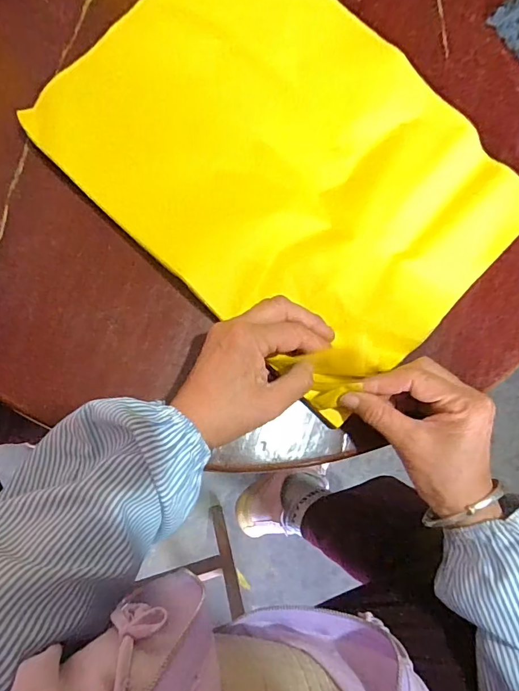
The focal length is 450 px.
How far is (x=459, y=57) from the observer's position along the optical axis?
1.562 ft

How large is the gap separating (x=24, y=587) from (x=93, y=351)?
0.196 meters

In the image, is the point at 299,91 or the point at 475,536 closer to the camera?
the point at 475,536

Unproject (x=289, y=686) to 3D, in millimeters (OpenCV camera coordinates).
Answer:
(17, 188, 218)

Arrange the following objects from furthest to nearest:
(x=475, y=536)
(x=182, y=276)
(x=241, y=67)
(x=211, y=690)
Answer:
(x=241, y=67) > (x=182, y=276) > (x=475, y=536) > (x=211, y=690)

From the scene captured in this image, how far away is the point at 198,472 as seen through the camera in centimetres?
30.6

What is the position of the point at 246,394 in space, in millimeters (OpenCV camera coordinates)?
(-10, 37, 313)

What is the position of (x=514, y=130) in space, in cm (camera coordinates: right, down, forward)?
(22.6, -18.5, 46.7)

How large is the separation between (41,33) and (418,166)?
334 millimetres

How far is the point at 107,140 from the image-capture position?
388 millimetres

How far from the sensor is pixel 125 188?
38.3cm

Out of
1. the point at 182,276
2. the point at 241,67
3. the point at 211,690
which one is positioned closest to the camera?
the point at 211,690

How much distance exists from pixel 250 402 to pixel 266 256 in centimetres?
13.5

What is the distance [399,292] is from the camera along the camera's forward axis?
398mm

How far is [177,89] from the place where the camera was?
1.343 feet

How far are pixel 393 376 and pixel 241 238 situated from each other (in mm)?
166

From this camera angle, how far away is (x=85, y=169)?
1.237 ft

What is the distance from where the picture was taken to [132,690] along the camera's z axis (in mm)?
173

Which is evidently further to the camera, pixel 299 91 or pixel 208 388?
pixel 299 91

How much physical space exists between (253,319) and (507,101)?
32.8 centimetres

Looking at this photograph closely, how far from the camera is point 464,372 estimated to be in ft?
1.371

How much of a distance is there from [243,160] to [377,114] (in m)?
0.120

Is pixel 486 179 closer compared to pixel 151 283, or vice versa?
pixel 151 283
